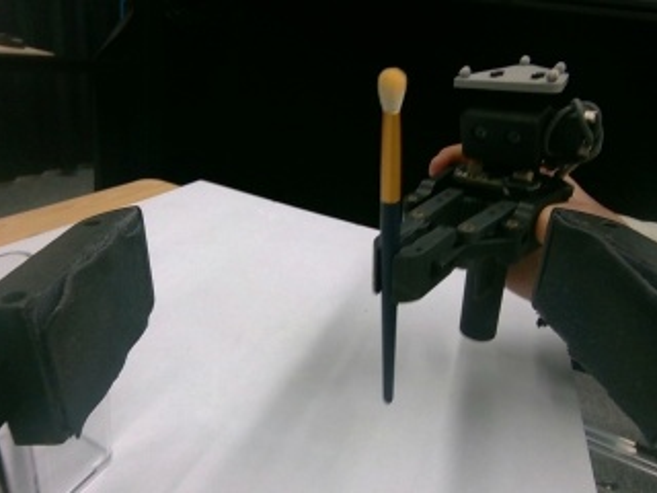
How far away does the spot at pixel (x=553, y=378) sit from the point where this was shot?
[A] 0.36 m [B] 0.68 m
=> A
How far away does the spot at pixel (x=136, y=40) sit from the point where this was shot?
[A] 2.04 m [B] 1.27 m
=> B
How far away does the spot at pixel (x=551, y=165) sit from the point where this was shot?
[A] 0.24 m [B] 0.42 m
=> A
